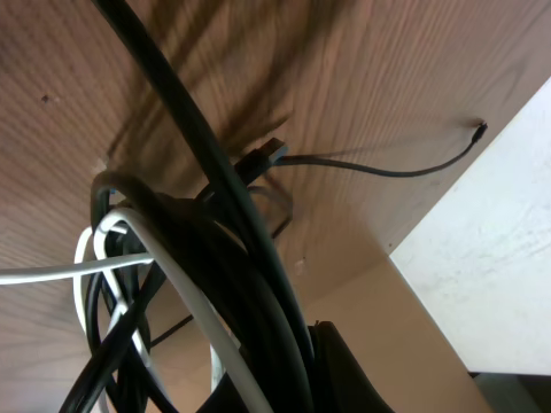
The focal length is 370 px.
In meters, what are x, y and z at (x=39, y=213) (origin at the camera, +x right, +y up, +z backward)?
(-0.102, -0.003, -0.166)

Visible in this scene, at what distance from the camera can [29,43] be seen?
10.4 centimetres

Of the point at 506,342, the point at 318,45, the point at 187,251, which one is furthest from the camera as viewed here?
the point at 506,342

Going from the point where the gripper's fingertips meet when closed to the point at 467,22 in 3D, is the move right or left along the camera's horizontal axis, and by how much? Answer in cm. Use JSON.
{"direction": "right", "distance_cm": 10.5}

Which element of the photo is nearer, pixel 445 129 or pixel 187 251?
pixel 187 251

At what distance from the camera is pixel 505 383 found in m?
0.89

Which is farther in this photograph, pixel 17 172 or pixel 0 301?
pixel 0 301

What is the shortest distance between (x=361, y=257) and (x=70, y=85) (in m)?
0.73

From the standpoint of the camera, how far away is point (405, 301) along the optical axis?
0.98 metres

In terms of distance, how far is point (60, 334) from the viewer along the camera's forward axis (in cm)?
29.9

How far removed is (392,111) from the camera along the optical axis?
0.838 ft

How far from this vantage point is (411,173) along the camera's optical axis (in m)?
0.43

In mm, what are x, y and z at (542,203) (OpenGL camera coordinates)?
(359, 4, -478)

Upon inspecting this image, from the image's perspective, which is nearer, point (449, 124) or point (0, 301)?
point (0, 301)

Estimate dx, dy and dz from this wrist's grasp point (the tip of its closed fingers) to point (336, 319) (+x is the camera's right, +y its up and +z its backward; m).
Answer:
(0.160, -0.267, -0.890)

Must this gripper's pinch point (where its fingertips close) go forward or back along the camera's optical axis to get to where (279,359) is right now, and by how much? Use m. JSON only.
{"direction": "back", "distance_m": 0.027}

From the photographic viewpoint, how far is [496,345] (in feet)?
2.45

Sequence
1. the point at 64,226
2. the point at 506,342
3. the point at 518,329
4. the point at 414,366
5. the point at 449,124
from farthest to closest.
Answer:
the point at 414,366, the point at 506,342, the point at 518,329, the point at 449,124, the point at 64,226

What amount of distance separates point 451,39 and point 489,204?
0.44 meters

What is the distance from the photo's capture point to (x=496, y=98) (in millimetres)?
347

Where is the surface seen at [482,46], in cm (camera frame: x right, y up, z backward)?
(13.8, 10.7, -23.9)

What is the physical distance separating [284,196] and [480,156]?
15.50 inches

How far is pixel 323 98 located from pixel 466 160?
0.40 meters

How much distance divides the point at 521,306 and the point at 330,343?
2.281ft

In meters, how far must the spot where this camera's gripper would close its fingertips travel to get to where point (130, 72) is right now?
0.10

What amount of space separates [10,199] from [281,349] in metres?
0.14

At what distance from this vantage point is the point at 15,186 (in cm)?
14.6
